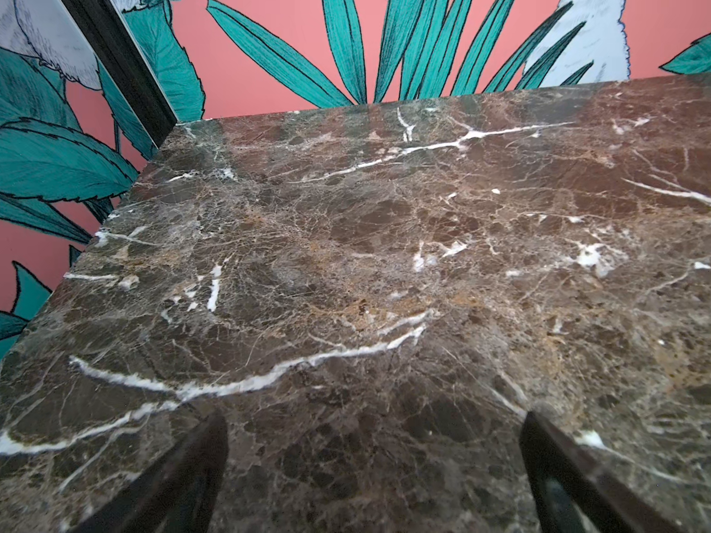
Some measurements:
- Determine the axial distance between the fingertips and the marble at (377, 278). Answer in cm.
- Around 12.1 cm forward.
